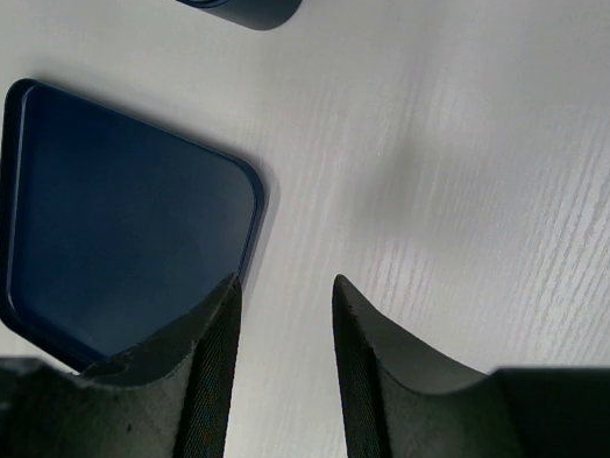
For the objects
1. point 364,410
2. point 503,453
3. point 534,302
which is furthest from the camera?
point 534,302

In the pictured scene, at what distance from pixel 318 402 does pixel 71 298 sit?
0.187 meters

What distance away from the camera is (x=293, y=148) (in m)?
0.232

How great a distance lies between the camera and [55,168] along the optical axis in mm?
292

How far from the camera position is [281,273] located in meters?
0.251

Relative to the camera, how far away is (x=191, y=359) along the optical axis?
0.259 feet

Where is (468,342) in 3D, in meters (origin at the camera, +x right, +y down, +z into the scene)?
(0.079, 0.055, 0.223)

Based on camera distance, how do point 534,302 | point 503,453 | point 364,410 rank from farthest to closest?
point 534,302 > point 364,410 > point 503,453

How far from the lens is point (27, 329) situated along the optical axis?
1.095ft

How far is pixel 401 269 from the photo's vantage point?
0.742 ft

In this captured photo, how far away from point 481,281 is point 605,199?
0.061 metres

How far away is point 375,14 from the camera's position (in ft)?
0.669

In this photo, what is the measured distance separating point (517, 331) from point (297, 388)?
124 millimetres

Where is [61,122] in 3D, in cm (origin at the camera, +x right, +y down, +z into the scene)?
(-15.4, -6.7, 28.2)

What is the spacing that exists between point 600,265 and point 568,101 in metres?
0.070

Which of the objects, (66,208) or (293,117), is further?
(66,208)

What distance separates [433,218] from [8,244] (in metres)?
0.295

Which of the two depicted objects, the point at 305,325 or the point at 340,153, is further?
the point at 305,325

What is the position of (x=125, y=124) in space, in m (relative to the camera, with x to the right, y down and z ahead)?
(-0.106, -0.062, 0.264)

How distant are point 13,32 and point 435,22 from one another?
25.6 cm

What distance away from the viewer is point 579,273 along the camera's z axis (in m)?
0.199

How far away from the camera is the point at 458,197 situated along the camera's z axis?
20.9cm

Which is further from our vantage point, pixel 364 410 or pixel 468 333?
pixel 468 333
